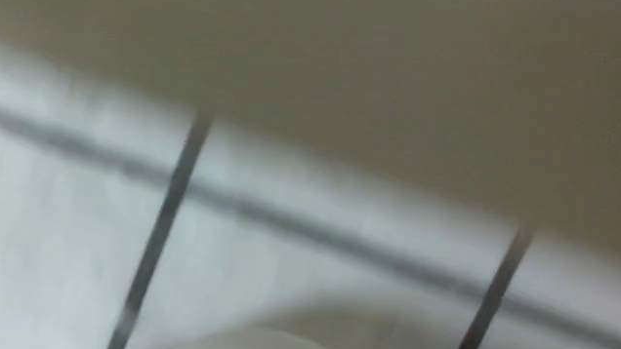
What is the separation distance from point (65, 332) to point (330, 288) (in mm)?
39

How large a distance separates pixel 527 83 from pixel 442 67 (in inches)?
0.46

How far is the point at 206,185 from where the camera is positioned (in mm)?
123

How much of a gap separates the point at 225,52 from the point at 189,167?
17mm

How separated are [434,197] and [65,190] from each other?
0.169ft

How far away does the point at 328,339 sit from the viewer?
0.128m

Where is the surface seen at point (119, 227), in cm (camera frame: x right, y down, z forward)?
(-2.7, 0.7, 12.3)

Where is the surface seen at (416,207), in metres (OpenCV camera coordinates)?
(0.015, 0.005, 0.126)

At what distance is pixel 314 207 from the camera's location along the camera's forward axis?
125mm

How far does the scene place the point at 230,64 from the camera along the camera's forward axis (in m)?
0.122

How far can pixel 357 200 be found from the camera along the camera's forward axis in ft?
0.412

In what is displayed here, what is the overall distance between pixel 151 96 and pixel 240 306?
0.032 meters

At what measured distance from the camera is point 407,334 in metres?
0.128

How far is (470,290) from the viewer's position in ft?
0.421

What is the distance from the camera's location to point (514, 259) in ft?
0.421

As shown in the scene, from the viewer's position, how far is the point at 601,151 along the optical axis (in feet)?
0.419

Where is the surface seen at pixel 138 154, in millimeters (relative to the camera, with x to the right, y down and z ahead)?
(-24, -3, 122)

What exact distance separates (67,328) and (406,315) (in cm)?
4.9
